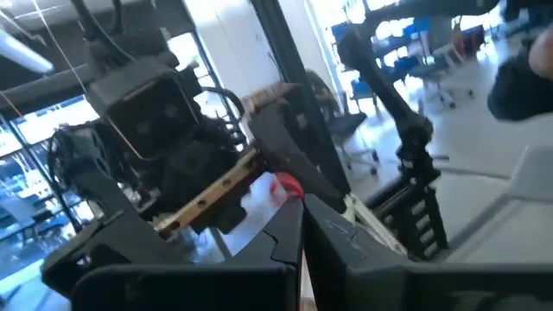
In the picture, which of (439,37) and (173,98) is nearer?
(173,98)

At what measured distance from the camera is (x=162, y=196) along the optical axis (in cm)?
17.5

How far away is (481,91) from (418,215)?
3550 mm

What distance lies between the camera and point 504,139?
2.257 meters

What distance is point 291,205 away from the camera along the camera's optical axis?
0.311 ft

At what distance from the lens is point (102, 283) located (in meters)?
0.035

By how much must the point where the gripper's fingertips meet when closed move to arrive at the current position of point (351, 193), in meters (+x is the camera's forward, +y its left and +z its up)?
(0.475, -0.142, -0.054)

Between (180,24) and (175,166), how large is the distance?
4.653m

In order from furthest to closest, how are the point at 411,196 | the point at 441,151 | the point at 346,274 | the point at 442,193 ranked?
the point at 441,151, the point at 442,193, the point at 411,196, the point at 346,274

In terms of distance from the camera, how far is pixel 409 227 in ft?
2.144

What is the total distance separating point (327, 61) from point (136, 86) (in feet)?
13.429

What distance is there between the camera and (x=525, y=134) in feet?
7.249

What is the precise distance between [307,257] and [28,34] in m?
4.764

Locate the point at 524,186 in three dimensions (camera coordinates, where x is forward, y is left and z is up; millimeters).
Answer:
(632, -564, -64)

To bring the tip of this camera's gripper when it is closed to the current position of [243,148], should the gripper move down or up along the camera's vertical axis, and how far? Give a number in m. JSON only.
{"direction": "up", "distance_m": 0.026}

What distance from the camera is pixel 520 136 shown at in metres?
2.212

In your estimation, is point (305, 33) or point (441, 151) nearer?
point (441, 151)

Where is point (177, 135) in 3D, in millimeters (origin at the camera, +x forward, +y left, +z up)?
(181, 65, 15)

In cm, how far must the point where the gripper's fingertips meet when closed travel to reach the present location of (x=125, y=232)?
9.9

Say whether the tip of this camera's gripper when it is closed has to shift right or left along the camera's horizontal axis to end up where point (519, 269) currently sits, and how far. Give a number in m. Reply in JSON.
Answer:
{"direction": "right", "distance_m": 0.020}

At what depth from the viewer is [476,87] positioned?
3511 mm

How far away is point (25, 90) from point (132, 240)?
461.3 centimetres

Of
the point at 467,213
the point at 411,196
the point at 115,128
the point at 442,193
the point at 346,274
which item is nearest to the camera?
the point at 346,274

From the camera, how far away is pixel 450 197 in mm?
1891

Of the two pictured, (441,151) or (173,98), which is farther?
(441,151)

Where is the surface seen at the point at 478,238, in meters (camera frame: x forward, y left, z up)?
(1.490, -1.077, -0.434)

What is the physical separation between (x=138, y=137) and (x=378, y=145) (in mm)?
3126
